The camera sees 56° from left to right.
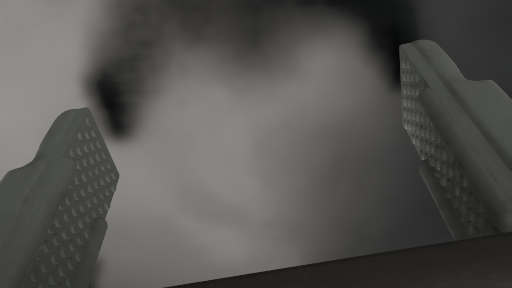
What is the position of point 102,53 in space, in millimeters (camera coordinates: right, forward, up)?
(-48, 152, 28)

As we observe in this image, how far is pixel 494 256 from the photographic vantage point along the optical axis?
0.062 metres

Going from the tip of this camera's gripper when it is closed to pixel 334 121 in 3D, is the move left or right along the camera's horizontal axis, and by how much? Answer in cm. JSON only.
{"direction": "right", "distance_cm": 3.0}

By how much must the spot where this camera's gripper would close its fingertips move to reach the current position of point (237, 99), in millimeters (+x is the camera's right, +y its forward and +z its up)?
(-4, 10, 6)

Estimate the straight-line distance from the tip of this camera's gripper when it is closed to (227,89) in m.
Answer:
0.014

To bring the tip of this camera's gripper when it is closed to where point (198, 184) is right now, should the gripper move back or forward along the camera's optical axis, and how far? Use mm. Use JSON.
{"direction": "forward", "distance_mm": 29}

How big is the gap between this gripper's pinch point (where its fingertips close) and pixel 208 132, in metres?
0.023

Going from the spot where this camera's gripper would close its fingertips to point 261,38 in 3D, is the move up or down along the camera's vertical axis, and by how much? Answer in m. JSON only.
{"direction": "up", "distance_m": 0.024}

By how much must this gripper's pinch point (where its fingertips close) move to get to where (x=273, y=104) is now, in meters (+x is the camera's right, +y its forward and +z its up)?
(0.008, 0.011, 0.004)

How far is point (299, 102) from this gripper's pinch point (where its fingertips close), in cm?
2.1

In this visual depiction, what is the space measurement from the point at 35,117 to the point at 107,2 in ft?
0.163

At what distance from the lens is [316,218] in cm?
19.4

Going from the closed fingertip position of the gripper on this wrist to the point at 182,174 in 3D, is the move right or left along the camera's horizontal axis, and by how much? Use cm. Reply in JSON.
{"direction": "left", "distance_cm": 2.5}

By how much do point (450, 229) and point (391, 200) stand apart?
0.254ft

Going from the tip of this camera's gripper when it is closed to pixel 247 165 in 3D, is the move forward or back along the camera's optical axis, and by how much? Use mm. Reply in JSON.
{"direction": "forward", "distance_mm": 25}

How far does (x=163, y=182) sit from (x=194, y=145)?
0.068ft

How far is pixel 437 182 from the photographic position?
0.123 meters

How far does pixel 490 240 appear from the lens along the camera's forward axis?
64mm

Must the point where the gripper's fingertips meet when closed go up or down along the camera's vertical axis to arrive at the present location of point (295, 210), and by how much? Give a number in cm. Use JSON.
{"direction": "down", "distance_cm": 3.5}

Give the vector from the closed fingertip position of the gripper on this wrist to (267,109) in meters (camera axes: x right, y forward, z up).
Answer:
(0.006, 0.012, 0.003)
